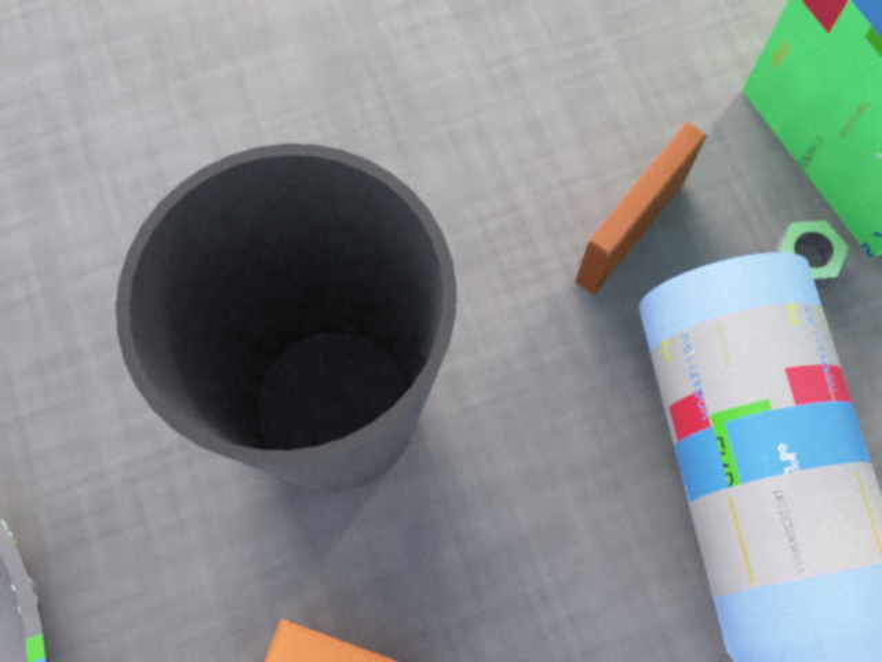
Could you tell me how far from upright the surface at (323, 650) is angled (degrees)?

around 90 deg

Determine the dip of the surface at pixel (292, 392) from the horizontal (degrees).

around 0 deg

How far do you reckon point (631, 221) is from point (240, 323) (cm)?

around 12 centimetres

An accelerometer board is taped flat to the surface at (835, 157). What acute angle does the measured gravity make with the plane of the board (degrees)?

around 0 deg

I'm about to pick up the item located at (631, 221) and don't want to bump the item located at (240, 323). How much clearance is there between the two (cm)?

around 6 centimetres

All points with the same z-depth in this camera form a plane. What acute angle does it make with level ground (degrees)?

around 18 deg

